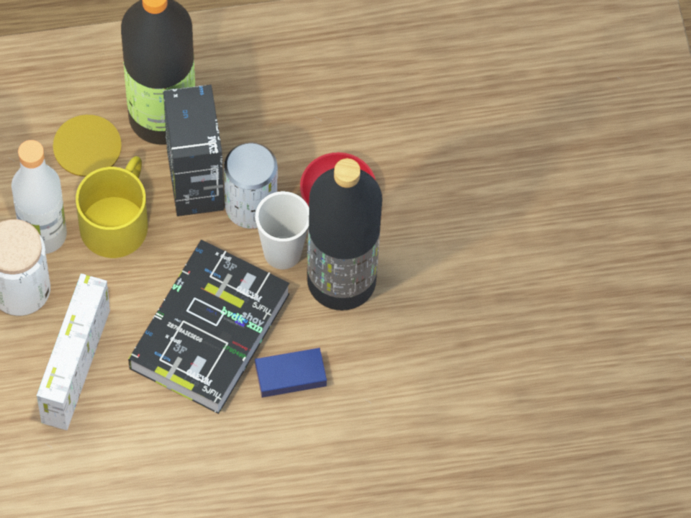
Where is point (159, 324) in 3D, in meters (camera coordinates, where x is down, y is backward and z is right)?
(0.082, -3.947, -0.231)

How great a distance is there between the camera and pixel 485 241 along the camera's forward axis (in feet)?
13.262

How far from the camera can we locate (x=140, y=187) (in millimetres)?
3971

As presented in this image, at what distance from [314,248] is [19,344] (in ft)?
1.308

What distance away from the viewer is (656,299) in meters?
4.014

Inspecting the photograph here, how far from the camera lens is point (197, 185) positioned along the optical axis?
13.040 ft

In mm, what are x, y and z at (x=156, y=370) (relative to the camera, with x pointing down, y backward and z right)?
(137, -3921, -233)

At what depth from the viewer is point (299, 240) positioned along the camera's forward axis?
3938 millimetres

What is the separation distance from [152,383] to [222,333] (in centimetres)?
10.7

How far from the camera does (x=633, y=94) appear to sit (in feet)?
13.565

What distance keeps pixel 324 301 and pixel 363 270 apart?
0.104m

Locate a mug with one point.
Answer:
(113,210)

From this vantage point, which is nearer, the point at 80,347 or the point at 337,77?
the point at 80,347

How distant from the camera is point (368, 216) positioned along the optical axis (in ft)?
12.418

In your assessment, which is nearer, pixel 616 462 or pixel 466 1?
pixel 616 462

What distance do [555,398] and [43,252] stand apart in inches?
25.96

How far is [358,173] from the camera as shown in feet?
12.243

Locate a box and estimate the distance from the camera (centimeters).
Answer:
(193,150), 389.9 centimeters
